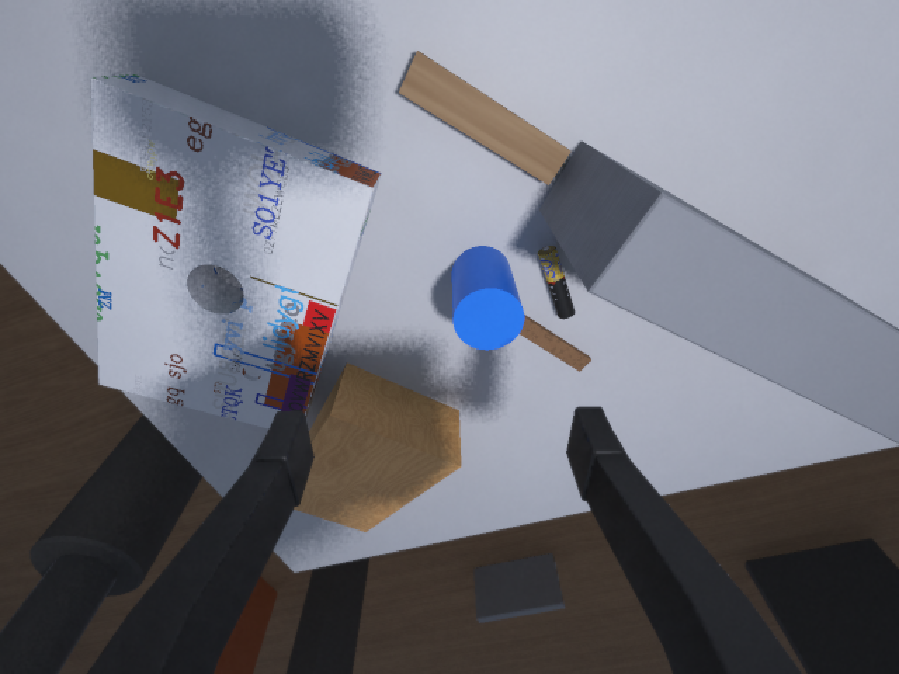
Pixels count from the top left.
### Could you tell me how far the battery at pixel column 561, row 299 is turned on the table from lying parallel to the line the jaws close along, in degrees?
Approximately 67 deg

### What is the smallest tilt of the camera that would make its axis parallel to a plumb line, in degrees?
Approximately 33 deg

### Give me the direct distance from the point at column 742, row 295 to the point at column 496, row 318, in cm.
Approximately 10 cm

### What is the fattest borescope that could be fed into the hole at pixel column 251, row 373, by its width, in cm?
Approximately 1 cm

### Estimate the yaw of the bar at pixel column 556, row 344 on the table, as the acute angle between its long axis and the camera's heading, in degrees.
Approximately 54 deg

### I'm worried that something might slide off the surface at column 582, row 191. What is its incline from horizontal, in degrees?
Approximately 90 deg

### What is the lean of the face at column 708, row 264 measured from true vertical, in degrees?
Approximately 90 deg

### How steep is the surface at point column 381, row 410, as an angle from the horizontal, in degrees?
Approximately 90 deg

